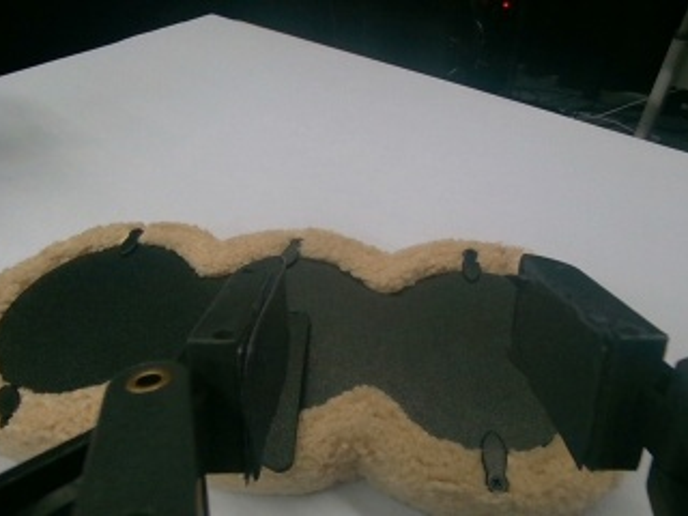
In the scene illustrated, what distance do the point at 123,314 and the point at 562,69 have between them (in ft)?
7.237

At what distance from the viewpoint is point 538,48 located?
1969mm

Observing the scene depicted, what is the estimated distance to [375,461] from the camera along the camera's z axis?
0.532 ft

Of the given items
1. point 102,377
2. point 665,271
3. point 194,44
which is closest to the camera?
point 102,377

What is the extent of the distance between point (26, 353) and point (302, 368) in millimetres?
119

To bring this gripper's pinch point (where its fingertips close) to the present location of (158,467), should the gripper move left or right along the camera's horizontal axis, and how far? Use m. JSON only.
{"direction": "left", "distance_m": 0.034}

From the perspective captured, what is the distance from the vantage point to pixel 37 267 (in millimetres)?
239

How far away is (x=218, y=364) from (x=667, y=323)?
0.241 m

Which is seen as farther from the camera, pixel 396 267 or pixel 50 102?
pixel 50 102

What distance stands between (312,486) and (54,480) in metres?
0.123

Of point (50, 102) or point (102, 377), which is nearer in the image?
point (102, 377)

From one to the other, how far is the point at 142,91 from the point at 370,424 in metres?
0.426

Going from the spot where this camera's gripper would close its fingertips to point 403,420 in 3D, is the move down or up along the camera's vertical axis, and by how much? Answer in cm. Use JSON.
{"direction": "down", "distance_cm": 5.2}

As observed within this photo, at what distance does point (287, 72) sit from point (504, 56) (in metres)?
1.753

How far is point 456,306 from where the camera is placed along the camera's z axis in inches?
8.16

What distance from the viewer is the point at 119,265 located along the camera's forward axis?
0.240 metres

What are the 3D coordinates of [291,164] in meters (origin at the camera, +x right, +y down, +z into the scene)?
(-0.039, -0.070, 0.354)

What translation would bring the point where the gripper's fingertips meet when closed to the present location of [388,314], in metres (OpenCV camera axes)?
(0.007, 0.019, 0.093)

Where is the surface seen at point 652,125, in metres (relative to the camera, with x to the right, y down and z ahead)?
(1.050, -0.450, 1.541)

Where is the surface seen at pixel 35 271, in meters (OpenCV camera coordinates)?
(-0.154, 0.007, 0.238)

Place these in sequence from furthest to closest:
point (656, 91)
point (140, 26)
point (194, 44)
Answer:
point (656, 91)
point (140, 26)
point (194, 44)

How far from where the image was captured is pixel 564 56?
193.6 centimetres

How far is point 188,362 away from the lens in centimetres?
7.2

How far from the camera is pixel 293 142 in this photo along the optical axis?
37.9 cm

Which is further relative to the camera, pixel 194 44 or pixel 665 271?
pixel 194 44

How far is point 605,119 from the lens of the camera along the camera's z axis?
72.25 inches

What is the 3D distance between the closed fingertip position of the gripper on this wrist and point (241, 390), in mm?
52
